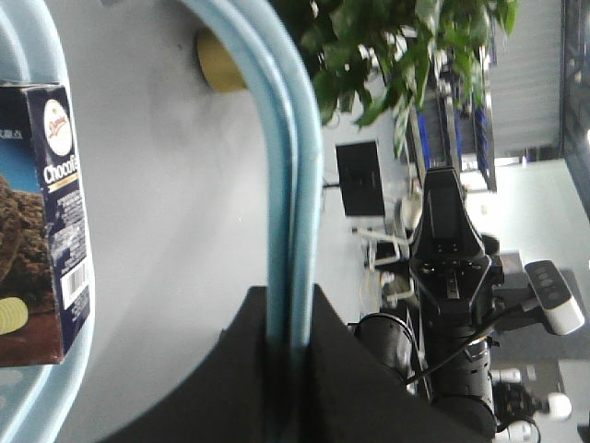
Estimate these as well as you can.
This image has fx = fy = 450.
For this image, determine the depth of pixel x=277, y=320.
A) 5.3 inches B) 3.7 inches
B
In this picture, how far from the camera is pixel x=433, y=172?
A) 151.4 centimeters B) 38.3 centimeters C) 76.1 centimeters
B
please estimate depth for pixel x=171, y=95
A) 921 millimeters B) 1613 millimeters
B
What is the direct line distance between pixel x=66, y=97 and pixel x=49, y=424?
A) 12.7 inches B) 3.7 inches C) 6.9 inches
C
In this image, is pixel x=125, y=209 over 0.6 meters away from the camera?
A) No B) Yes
B
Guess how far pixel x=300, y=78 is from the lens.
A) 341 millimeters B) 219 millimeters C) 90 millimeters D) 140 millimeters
C
